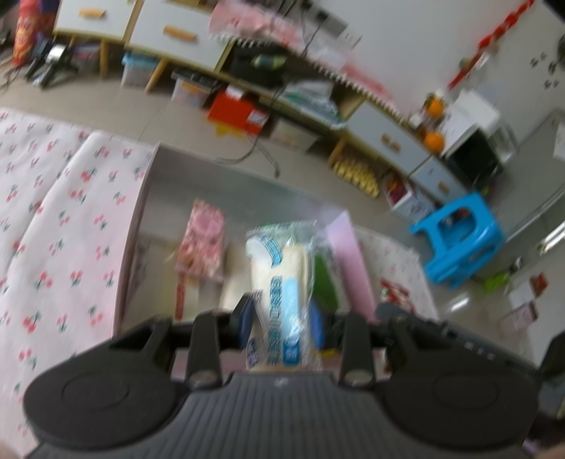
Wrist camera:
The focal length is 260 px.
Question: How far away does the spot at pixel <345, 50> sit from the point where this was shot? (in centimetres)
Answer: 92.8 centimeters

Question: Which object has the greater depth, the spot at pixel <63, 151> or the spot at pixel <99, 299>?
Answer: the spot at pixel <63, 151>

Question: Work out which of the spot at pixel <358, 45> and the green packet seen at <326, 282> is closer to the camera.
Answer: the green packet seen at <326, 282>

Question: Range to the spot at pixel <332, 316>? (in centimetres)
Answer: 10.7 centimeters

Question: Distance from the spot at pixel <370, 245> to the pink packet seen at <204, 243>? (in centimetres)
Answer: 29.0 centimeters

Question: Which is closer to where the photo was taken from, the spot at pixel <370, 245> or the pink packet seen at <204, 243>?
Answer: the pink packet seen at <204, 243>

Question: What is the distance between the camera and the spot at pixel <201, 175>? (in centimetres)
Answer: 26.0 centimeters

